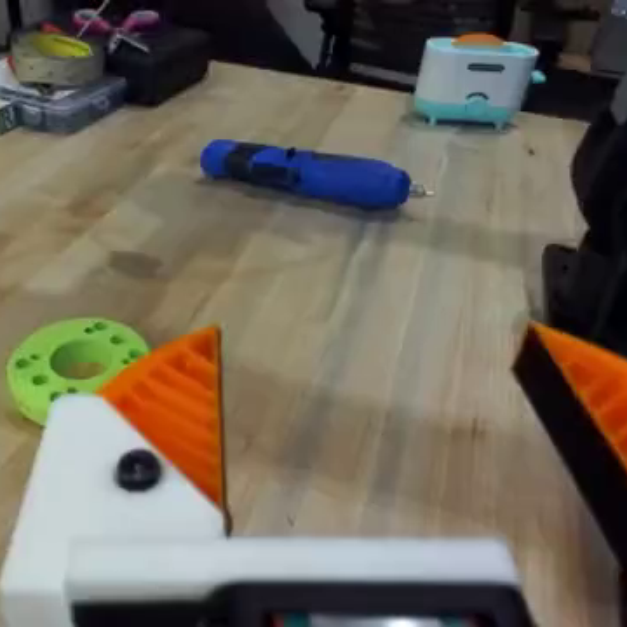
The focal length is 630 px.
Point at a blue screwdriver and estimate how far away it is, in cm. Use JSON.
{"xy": [357, 182], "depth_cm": 58.5}
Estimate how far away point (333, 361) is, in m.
0.43
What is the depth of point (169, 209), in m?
0.59
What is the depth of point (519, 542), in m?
0.33
